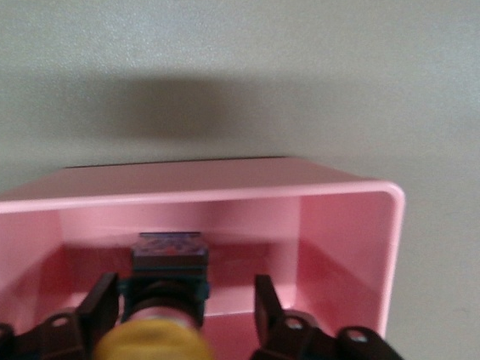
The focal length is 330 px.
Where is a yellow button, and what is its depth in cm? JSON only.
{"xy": [155, 348], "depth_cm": 9.9}
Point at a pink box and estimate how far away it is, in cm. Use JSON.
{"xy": [191, 194], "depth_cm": 10.5}
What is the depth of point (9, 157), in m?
0.163
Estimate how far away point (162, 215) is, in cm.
17.6
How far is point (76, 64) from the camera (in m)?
0.156
